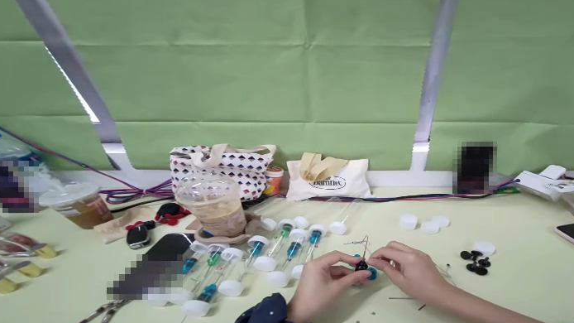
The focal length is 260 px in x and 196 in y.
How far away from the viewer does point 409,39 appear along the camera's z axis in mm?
506

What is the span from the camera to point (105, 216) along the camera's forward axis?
0.663 metres

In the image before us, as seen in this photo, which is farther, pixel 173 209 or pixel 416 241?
pixel 173 209

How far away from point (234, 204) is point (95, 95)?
1.804ft

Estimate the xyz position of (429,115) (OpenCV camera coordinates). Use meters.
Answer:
(0.337, -0.147, 0.595)

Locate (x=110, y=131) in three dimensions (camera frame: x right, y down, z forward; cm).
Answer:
(-46.1, -9.6, 86.4)

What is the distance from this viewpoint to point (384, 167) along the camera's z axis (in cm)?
61.5

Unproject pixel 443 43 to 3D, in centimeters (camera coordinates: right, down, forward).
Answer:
(30.8, -30.5, 51.0)

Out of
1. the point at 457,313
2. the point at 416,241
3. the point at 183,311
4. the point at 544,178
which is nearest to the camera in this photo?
the point at 457,313

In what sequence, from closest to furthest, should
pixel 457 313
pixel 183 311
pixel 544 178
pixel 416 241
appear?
pixel 457 313
pixel 183 311
pixel 416 241
pixel 544 178

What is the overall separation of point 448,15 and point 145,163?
793mm

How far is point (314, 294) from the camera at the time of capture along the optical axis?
0.977ft

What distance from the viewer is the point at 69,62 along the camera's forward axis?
745mm

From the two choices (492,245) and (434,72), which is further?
(434,72)

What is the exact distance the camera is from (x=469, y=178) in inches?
33.66

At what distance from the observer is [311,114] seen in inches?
23.89

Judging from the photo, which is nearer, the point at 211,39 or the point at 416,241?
the point at 416,241

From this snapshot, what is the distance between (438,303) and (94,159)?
2.847ft

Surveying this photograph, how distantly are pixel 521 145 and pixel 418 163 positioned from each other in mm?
227

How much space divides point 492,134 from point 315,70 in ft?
1.367

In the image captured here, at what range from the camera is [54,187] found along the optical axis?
644 millimetres

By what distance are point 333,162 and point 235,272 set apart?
36.2 centimetres

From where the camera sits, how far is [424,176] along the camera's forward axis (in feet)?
2.015
